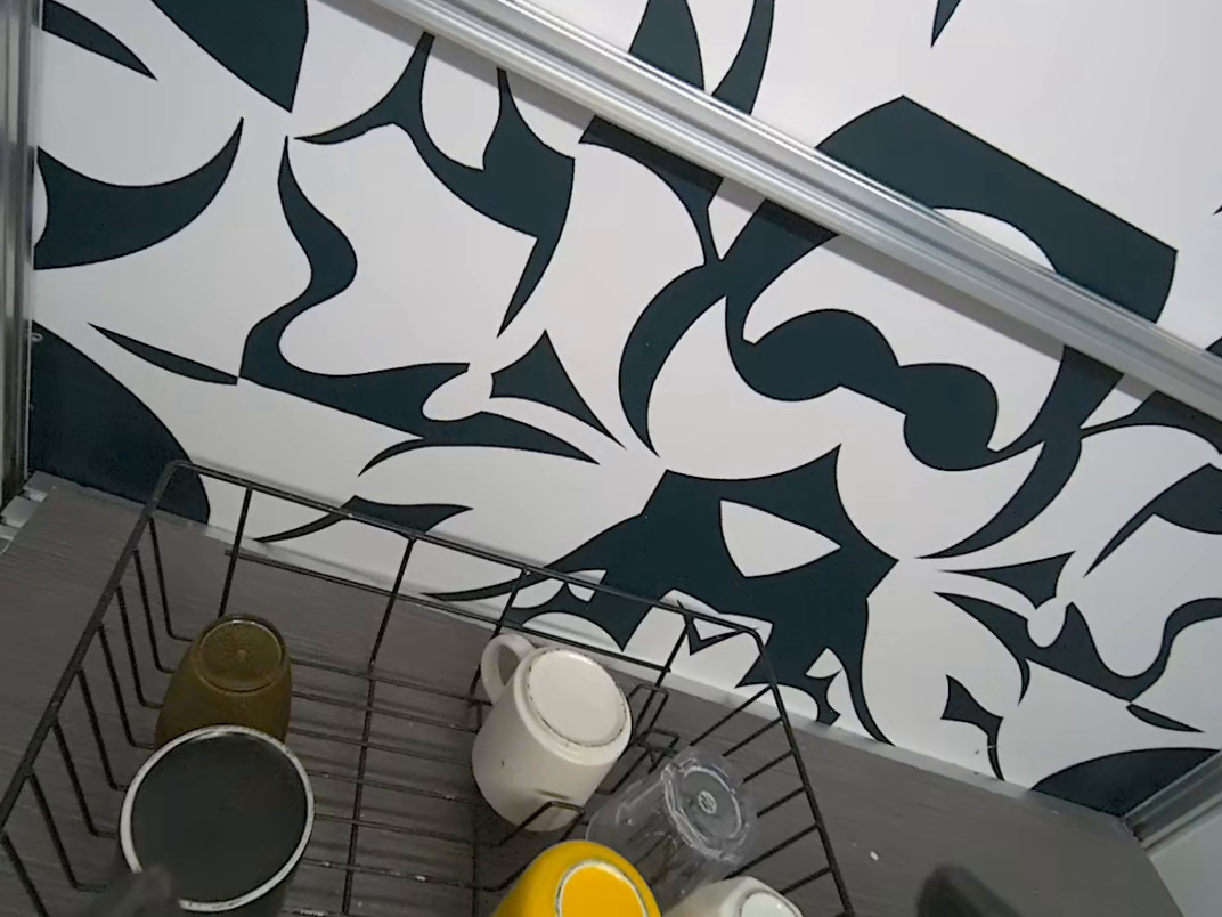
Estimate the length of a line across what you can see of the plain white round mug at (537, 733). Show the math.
Actual span ≈ 9.5 cm
Edge pixels: (480, 729), (627, 740)
Span in pixels = √((627 - 480)² + (740 - 729)²) = 147 px
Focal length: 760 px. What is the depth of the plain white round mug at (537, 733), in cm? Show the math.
Depth = focal length × actual span / span in pixels = 760 × 9.5 / 147 = 49.1 cm
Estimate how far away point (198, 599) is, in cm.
56.4
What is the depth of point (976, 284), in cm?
50.5
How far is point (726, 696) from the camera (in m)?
0.748
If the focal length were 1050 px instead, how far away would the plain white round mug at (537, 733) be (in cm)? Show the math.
Depth = focal length × actual span / span in pixels = 1050 × 9.5 / 147 = 67.9 cm
